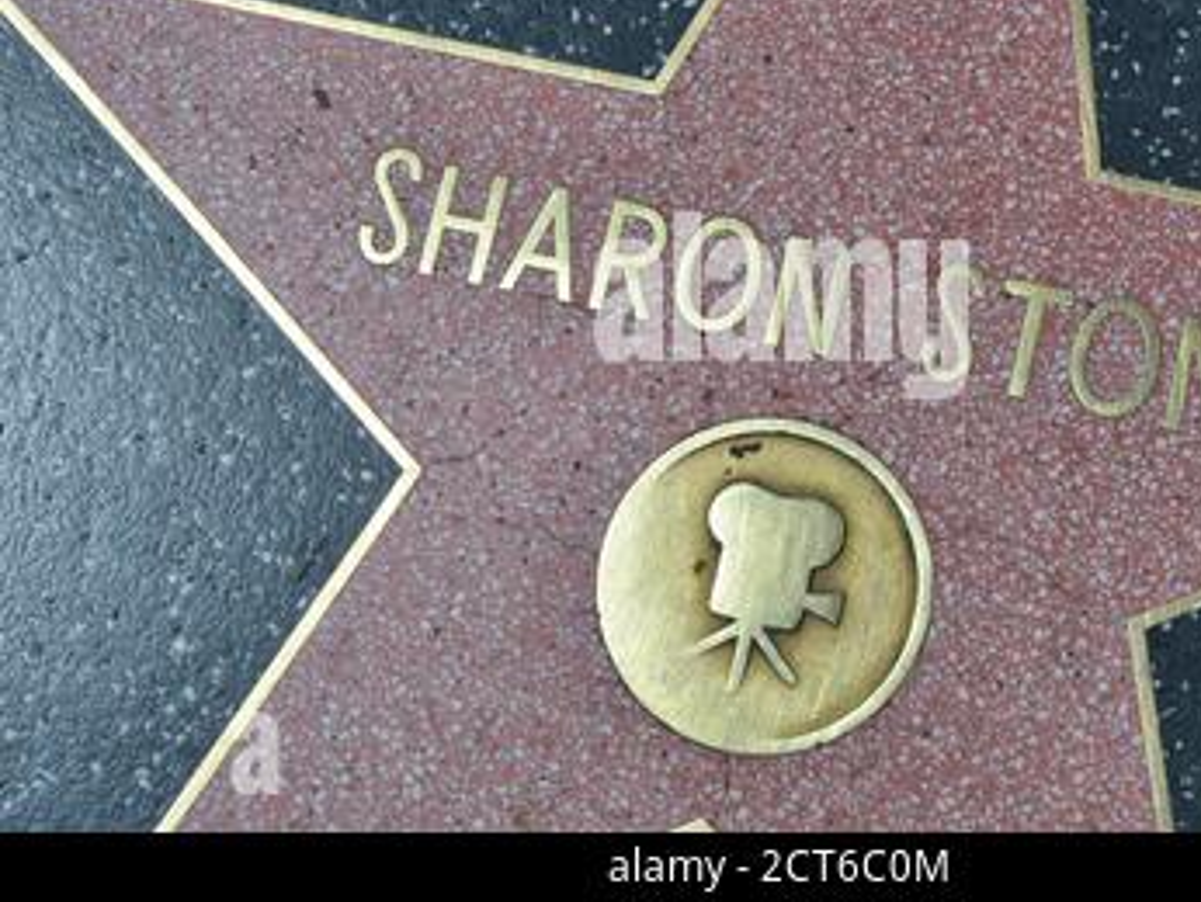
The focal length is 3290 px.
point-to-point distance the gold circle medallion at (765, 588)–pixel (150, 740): 1 foot
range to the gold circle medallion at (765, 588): 5 feet
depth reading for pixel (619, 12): 5 feet
